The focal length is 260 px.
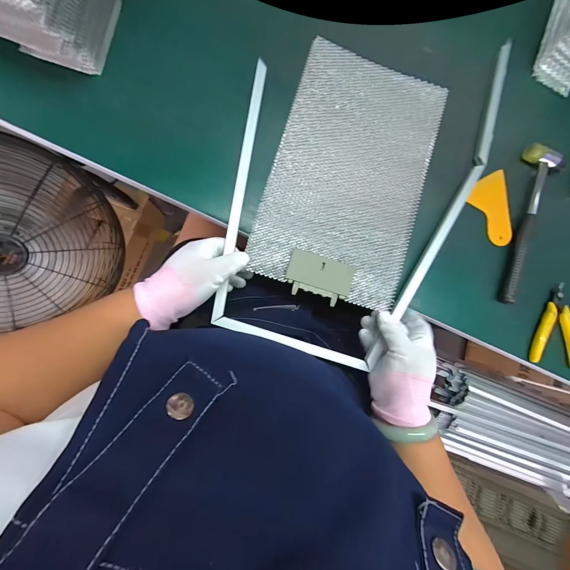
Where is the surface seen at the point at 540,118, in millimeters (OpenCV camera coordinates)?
(422, -275, 436)

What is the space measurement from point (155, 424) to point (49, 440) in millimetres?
45

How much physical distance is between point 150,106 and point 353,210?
29.7 centimetres

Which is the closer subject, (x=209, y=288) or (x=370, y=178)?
(x=209, y=288)

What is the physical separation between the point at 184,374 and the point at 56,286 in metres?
0.637

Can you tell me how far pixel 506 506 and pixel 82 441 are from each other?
974mm

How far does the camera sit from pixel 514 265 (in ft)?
1.228

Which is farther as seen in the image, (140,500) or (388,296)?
(388,296)

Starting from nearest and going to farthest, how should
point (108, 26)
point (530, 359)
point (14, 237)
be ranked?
point (108, 26), point (530, 359), point (14, 237)

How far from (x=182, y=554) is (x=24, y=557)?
0.056 metres

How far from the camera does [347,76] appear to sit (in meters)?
0.368

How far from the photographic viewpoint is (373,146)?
36.6cm

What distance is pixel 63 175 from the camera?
602 millimetres

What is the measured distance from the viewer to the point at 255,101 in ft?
1.097

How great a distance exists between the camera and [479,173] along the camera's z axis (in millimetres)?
371

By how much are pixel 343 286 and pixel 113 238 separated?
64.3cm

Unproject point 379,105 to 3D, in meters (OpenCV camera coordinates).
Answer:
(0.132, -0.251, 0.370)

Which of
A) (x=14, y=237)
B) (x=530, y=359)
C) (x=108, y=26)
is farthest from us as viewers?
(x=14, y=237)

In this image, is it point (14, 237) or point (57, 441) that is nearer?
point (57, 441)

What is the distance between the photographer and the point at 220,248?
32.0 centimetres

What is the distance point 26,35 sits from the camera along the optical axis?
27.4 centimetres

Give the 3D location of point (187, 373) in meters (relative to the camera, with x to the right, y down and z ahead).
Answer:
(-0.059, 0.053, 0.158)

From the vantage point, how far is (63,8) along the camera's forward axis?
263mm
